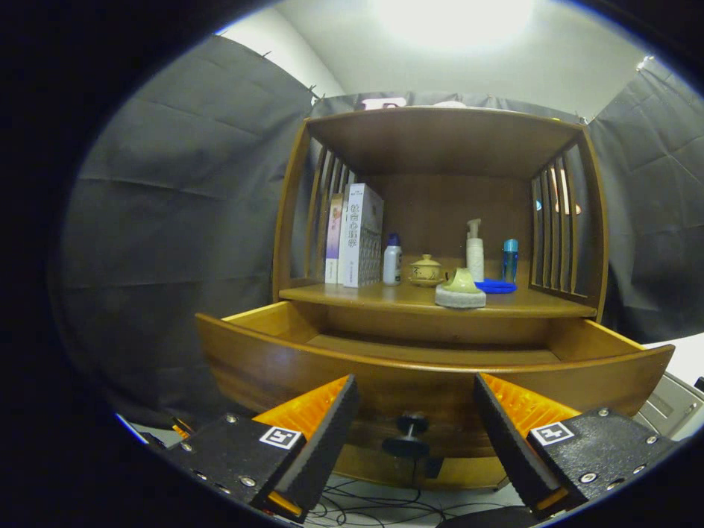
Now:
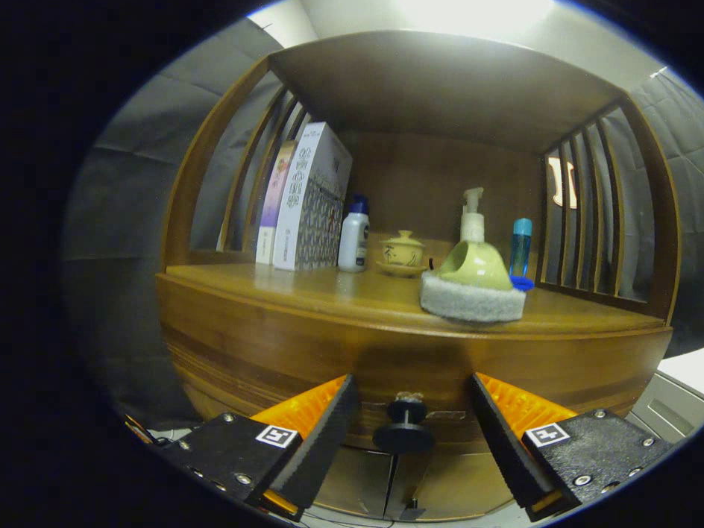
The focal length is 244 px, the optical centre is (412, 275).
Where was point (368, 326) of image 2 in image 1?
[410, 311]
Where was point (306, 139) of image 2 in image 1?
[353, 197]
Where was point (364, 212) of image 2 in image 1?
[397, 244]
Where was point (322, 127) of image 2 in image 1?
[362, 187]
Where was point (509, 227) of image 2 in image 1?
[501, 246]
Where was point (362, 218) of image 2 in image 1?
[397, 249]
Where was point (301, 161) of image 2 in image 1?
[353, 214]
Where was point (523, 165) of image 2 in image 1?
[515, 191]
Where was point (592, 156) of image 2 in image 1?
[559, 182]
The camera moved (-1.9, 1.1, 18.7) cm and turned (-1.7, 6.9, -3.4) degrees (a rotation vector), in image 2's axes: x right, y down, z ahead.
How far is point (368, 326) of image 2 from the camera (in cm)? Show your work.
Same point in image 1: (410, 311)
Lens distortion: too large to triangulate
Estimated depth ≈ 14.3 cm
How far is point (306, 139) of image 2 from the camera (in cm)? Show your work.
Same point in image 1: (353, 197)
Lens distortion: too large to triangulate
Estimated depth ≈ 27.1 cm
